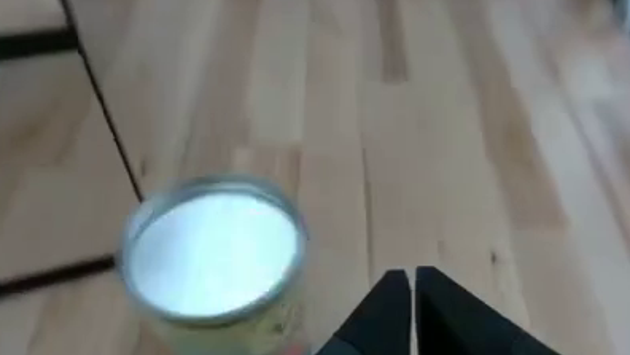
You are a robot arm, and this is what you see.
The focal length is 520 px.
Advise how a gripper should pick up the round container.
Close the jaws evenly around its sides and lift it straight up, keeping it upright.
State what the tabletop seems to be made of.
It seems to be made of light-coloured wood planks or a wood-look laminate.
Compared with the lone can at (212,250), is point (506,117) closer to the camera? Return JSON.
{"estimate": false}
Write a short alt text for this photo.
Blurry wrist-camera view of a can on a wooden surface
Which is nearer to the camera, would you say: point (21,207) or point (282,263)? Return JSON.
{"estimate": "point (282,263)"}
